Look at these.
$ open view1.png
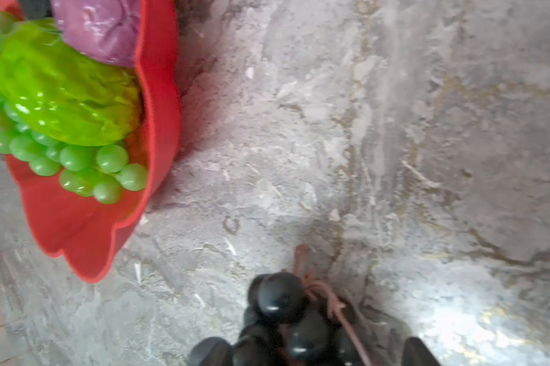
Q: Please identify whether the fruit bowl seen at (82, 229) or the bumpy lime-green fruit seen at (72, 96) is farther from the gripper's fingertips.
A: fruit bowl
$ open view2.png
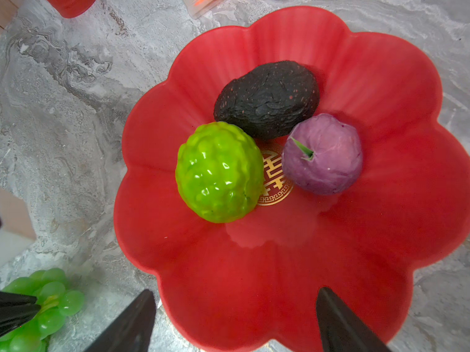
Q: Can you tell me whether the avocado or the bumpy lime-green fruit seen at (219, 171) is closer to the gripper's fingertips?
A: bumpy lime-green fruit
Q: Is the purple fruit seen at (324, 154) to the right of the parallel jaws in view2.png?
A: Yep.
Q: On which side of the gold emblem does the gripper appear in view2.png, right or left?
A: left
